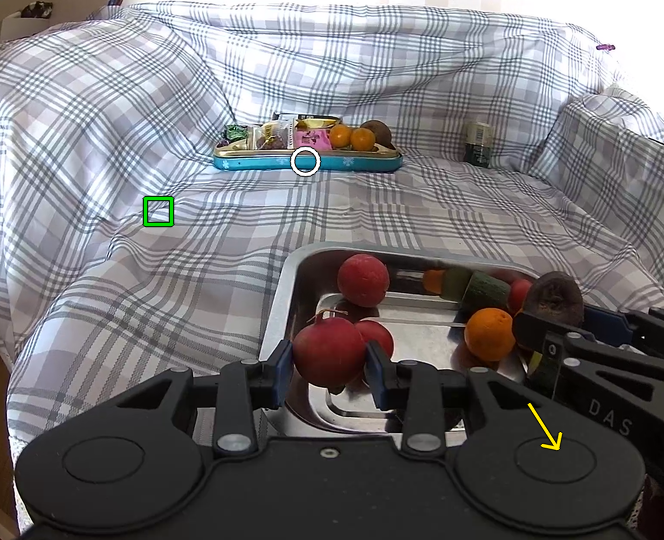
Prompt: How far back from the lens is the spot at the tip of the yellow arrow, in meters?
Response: 0.047 metres

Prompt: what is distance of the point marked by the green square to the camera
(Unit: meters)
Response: 0.316 metres

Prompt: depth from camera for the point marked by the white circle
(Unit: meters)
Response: 0.452 metres

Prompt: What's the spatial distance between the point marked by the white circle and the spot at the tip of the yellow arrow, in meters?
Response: 0.458 metres

